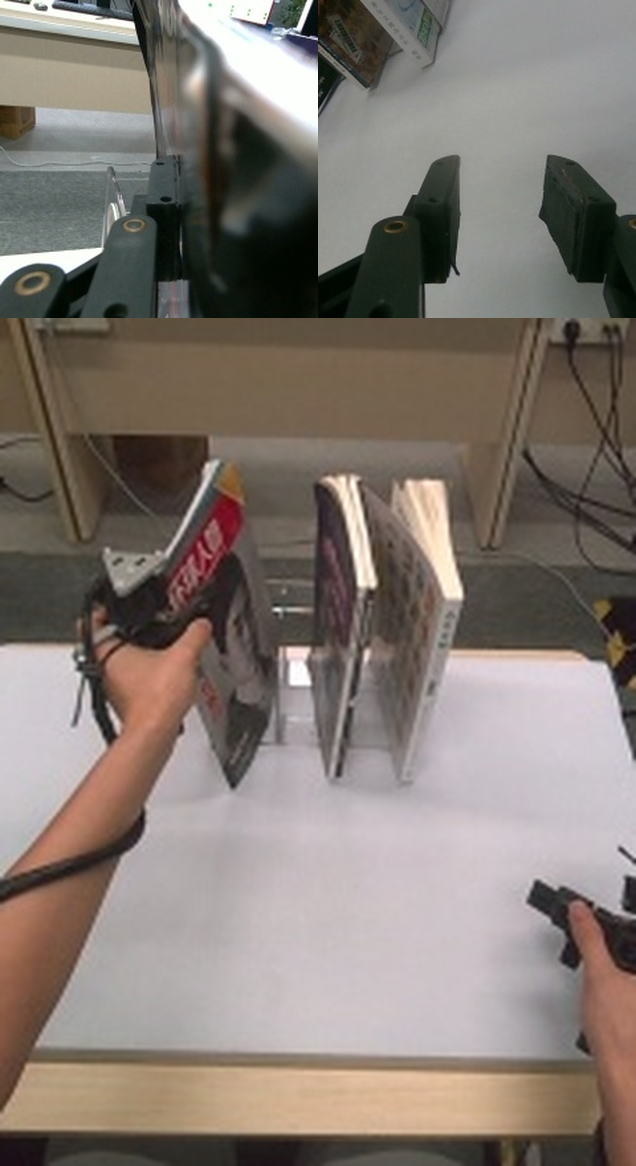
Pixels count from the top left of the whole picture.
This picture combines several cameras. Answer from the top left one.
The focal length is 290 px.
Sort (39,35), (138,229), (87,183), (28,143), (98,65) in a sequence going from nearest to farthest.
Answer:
1. (138,229)
2. (39,35)
3. (98,65)
4. (87,183)
5. (28,143)

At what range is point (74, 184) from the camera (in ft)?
4.791

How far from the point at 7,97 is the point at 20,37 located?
28.0 centimetres

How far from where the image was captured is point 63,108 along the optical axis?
141.1 centimetres

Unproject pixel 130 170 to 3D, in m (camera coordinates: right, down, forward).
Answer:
(-0.160, 0.065, 1.658)

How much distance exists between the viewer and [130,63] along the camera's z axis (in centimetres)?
135.9

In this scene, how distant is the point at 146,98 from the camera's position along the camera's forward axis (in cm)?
148.2

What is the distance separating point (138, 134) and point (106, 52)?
0.803 metres

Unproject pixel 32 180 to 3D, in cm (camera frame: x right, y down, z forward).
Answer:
(-61.6, 10.7, 142.7)

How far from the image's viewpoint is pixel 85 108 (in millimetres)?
1437

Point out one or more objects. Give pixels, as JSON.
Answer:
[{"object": "magazine", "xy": [289, 165]}]

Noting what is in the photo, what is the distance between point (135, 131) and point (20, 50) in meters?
0.980

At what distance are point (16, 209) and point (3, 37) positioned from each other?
714mm

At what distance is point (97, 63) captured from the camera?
4.348ft

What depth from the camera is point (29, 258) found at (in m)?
0.330

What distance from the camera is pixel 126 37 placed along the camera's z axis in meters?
1.274

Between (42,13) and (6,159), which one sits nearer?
(42,13)

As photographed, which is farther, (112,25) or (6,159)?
(6,159)
